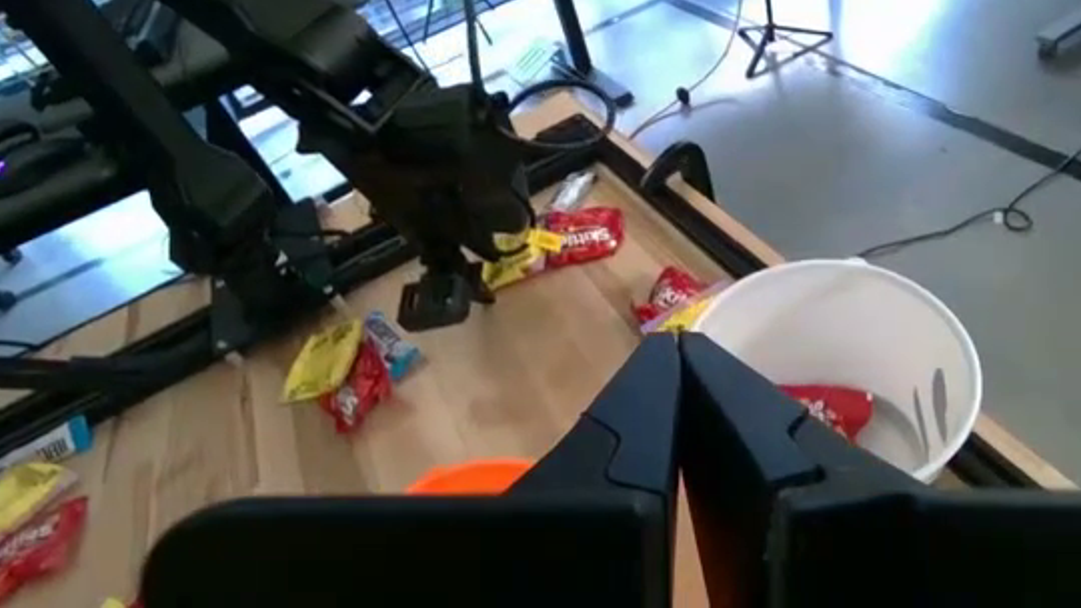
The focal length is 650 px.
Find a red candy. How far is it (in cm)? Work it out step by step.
Pixel: (349, 405)
Edge pixels: (331, 415), (383, 360)
Span in the image = √((383 - 331)² + (415 - 360)²) = 76 px
Real span ≈ 5.9 cm
Distance from the camera = focal length × real span / span in the image = 650 × 5.9 / 76 = 50.5 cm
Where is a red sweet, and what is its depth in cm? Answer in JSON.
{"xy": [593, 231], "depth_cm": 61.9}
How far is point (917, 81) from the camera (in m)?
2.213
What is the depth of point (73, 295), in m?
2.468
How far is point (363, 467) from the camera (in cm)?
49.2
